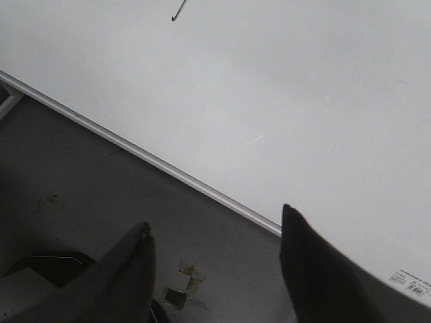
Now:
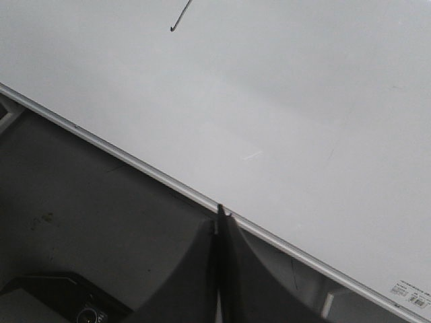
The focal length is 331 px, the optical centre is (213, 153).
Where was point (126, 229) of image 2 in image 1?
[130, 211]
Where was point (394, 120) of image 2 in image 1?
[398, 114]
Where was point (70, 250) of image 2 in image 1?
[75, 231]
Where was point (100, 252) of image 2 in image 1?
[104, 232]
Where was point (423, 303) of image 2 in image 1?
[421, 291]
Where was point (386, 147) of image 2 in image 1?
[390, 140]
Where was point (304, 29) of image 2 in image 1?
[308, 19]
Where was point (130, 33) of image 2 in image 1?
[130, 21]
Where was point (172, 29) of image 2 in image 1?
[173, 18]
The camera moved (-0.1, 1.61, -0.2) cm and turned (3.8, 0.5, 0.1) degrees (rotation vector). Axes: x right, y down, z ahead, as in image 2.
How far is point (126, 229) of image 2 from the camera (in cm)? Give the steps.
Match in image 1: (130, 211)
Lens distortion: small
Corrected for the turn = (130, 211) rotated by (-3.8, -0.5, -0.1) degrees = (126, 234)
Shift in y = 234 - 229 = 5 px, too small to triangulate
Depth by eye ≈ 116.5 cm
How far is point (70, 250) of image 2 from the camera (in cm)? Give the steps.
Match in image 1: (75, 231)
Lens distortion: small
Corrected for the turn = (75, 231) rotated by (-3.8, -0.5, -0.1) degrees = (69, 255)
Shift in y = 255 - 250 = 5 px, too small to triangulate
Depth by eye ≈ 112.5 cm
